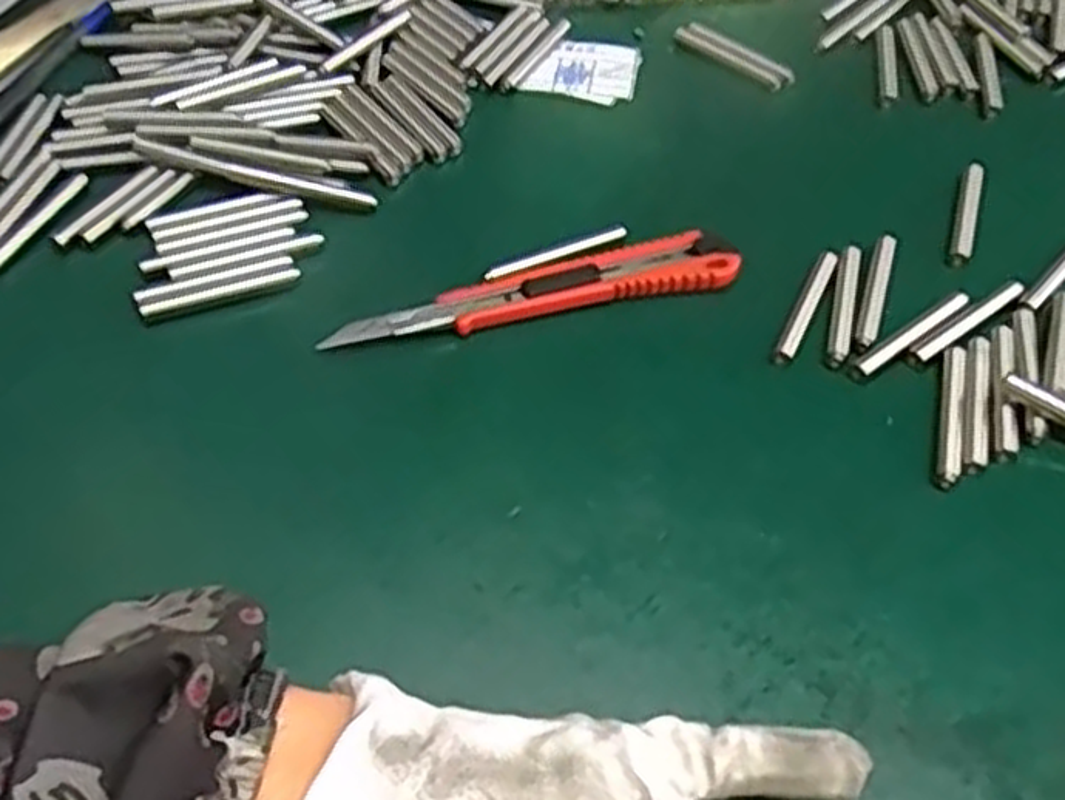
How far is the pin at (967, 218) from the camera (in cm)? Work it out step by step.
Opposite edges: (974, 162), (959, 262)
True size parallel to the image plane ~ 4.0 cm
Apparent size = sqrt((974 - 959)**2 + (262 - 162)**2) = 101 px
Focal length ~ 1090 px
Distance = focal length * true size / apparent size = 1090 * 4.0 / 101 = 43.2 cm
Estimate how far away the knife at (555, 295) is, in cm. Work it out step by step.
Opposite edges: (321, 341), (743, 263)
True size parallel to the image plane ~ 15.6 cm
Apparent size = sqrt((743 - 321)**2 + (341 - 263)**2) = 429 px
Distance = focal length * true size / apparent size = 1090 * 15.6 / 429 = 39.6 cm
